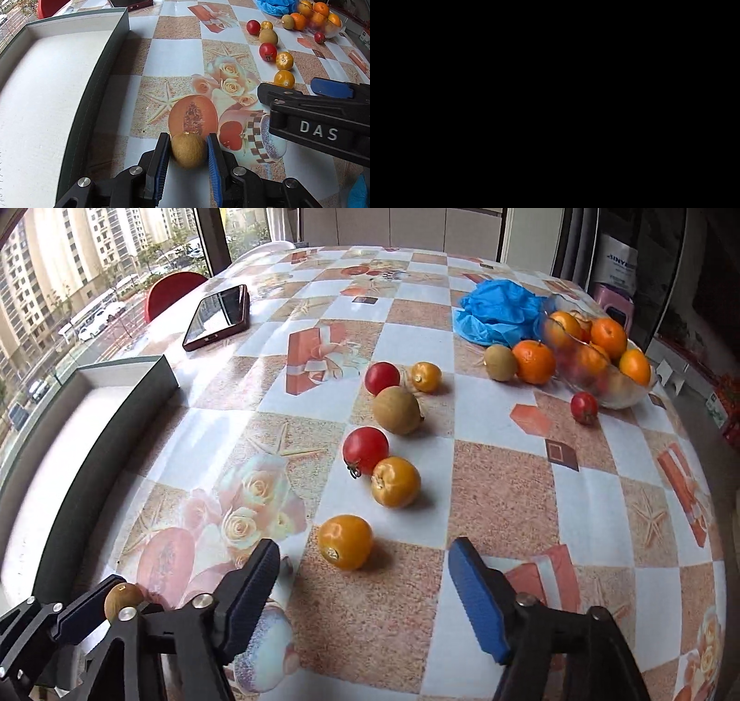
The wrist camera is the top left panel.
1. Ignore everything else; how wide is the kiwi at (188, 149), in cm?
about 2.2 centimetres
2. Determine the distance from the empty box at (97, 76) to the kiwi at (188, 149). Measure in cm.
about 9.5 centimetres
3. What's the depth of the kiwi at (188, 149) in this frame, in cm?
about 10.3 centimetres
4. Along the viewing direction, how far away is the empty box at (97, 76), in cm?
about 13.1 centimetres
